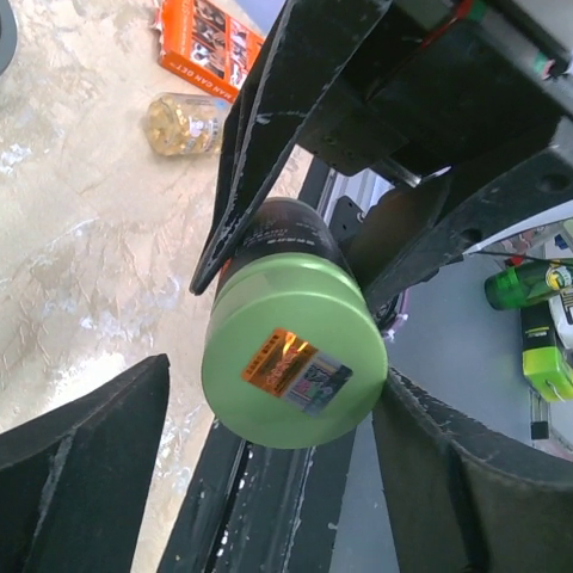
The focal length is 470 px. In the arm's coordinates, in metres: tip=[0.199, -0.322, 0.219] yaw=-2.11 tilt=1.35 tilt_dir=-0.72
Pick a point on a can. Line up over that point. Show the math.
Can: at (294, 369)
Spot straight below the gripper: (267, 367)
Gap right in the image ≈ -0.008 m (measured in the arm's xy plane; from this camera angle, the point appears right of the landing spot)
Gap up in the image ≈ -0.007 m
Image right, in the arm's axes = (cos(yaw), sin(yaw)) = (cos(-2.11), sin(-2.11)) = (-0.513, -0.858)
Image up, in the arm's axes = (-sin(yaw), cos(yaw)) = (0.858, -0.513)
Move = gap right · image right + gap up · image up = -0.008 · (-0.513, -0.858) + (-0.007) · (0.858, -0.513) = (-0.002, 0.010) m
New position = tip + move = (0.199, -0.322) + (-0.002, 0.010) = (0.197, -0.312) m
Length of the move = √((-0.002)² + 0.010²) = 0.010 m
Lined up before the move (within 0.02 m)? 0.010 < 0.02, so yes
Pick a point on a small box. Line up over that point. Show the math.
Small box: at (209, 48)
Spot straight below the gripper: (267, 367)
Gap right in the image ≈ 0.054 m (measured in the arm's xy plane; from this camera angle, the point appears left of the landing spot)
Gap up in the image ≈ 0.376 m
Image right, in the arm's axes = (cos(yaw), sin(yaw)) = (cos(-2.11), sin(-2.11)) = (-0.513, -0.858)
Image up, in the arm's axes = (-sin(yaw), cos(yaw)) = (0.858, -0.513)
Move = gap right · image right + gap up · image up = 0.054 · (-0.513, -0.858) + 0.376 · (0.858, -0.513) = (0.295, -0.239) m
New position = tip + move = (0.199, -0.322) + (0.295, -0.239) = (0.494, -0.561) m
Length of the move = √(0.295² + (-0.239)²) = 0.380 m
Lined up before the move (within 0.02 m)? 0.380 ≥ 0.02, so no
